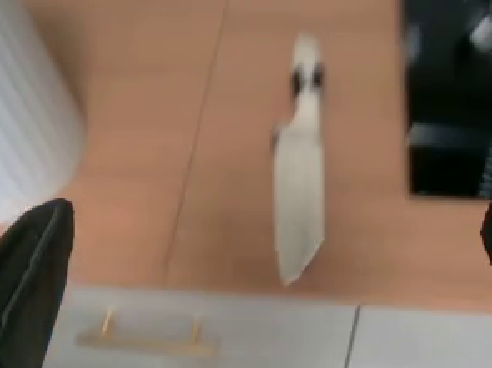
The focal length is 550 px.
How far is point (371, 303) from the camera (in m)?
0.422
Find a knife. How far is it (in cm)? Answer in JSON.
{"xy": [297, 180], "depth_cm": 45.8}
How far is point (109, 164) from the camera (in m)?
0.498
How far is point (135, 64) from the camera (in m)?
0.563
